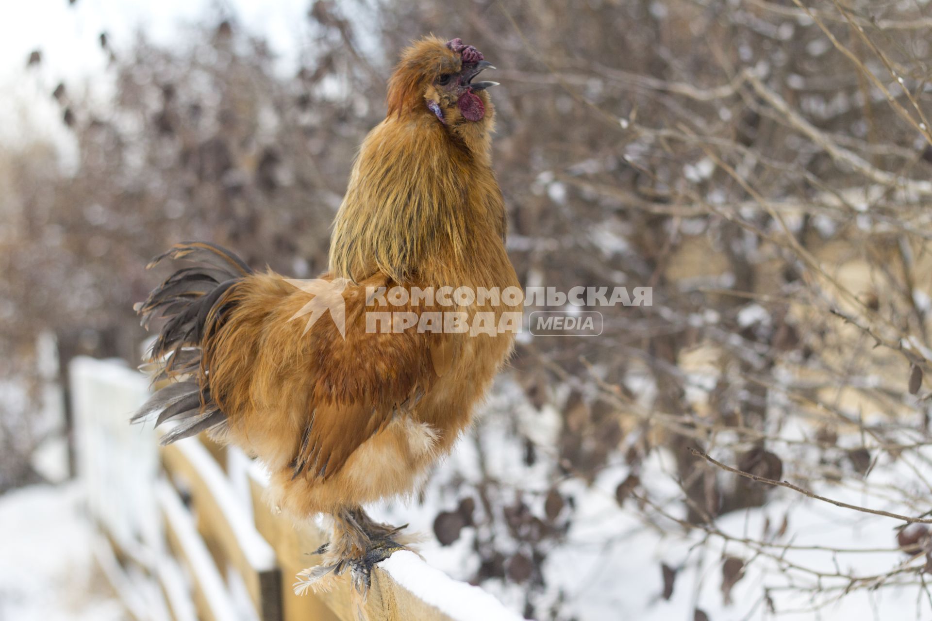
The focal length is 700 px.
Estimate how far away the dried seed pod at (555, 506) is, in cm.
290.4
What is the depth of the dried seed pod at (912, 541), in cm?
206.4
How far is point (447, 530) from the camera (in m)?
2.793
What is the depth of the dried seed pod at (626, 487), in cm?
259.8
